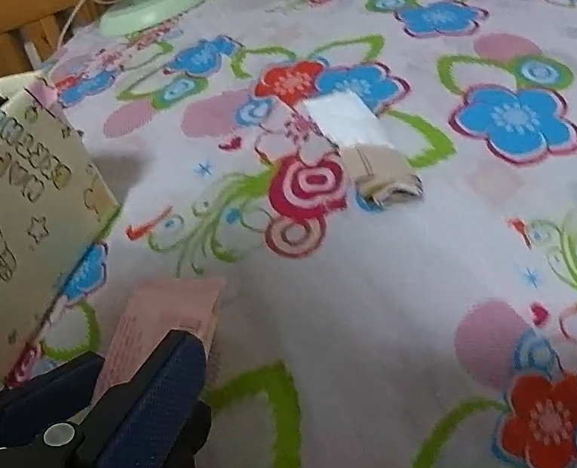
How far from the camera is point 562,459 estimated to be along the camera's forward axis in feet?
0.405

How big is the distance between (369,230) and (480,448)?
113mm

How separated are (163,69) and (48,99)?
0.718ft

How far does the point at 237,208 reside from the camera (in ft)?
0.819

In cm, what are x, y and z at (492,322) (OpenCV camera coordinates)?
(7.8, 3.6, 16.8)

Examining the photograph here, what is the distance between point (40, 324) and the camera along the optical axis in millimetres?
227

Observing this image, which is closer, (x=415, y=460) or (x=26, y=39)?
(x=415, y=460)

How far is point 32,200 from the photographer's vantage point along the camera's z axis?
0.699ft

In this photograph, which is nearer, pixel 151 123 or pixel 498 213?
pixel 498 213

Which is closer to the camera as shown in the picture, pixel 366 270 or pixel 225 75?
pixel 366 270

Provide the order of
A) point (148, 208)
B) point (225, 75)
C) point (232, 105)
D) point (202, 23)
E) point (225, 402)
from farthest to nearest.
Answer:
point (202, 23)
point (225, 75)
point (232, 105)
point (148, 208)
point (225, 402)

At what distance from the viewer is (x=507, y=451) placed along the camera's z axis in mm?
133

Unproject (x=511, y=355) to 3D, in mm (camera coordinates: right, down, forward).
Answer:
(82, 47, 156)

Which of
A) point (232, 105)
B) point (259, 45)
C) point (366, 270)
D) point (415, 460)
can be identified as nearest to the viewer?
point (415, 460)

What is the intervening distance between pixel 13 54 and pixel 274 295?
37.50 inches

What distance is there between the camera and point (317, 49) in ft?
1.206

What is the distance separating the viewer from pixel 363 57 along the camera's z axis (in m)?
0.341

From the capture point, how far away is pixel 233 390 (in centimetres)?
17.7

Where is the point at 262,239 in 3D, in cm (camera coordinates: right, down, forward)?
(-1.3, 0.3, 22.9)

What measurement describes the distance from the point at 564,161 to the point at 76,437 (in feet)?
0.810

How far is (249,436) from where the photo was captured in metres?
0.163

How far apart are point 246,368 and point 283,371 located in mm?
16

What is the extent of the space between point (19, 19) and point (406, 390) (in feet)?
3.152
